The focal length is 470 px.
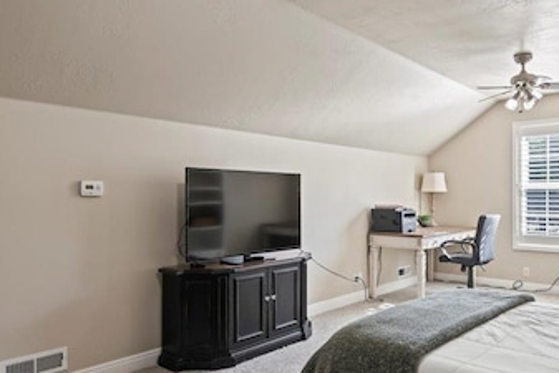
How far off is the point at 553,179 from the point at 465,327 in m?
4.31

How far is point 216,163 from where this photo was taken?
4.09 metres

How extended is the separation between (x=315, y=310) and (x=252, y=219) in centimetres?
151

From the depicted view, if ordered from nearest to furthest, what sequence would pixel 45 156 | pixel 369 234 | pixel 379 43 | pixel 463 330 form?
pixel 463 330, pixel 45 156, pixel 379 43, pixel 369 234

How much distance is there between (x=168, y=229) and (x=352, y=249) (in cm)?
241

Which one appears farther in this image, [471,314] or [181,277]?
[181,277]

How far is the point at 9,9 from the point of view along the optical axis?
2549 millimetres

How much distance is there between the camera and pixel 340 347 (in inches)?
78.7

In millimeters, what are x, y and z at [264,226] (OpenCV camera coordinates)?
(-104, 343, 4039)

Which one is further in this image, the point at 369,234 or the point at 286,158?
the point at 369,234

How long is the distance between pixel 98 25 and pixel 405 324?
2307 mm

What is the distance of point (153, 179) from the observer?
12.0ft

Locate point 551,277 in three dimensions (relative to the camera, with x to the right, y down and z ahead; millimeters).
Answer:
(3351, 1121, 5455)

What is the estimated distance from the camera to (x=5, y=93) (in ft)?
9.72

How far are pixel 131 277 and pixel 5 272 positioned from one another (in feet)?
2.59

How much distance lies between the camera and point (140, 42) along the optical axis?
3.03m

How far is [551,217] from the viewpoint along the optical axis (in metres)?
5.50

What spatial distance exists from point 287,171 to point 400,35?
5.57 feet

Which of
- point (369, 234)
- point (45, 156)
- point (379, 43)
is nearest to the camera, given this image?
point (45, 156)

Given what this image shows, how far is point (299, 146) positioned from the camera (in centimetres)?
483

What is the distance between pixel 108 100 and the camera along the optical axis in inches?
131

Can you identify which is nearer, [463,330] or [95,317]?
[463,330]

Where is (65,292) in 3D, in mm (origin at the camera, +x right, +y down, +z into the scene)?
(-1357, 692, 3201)
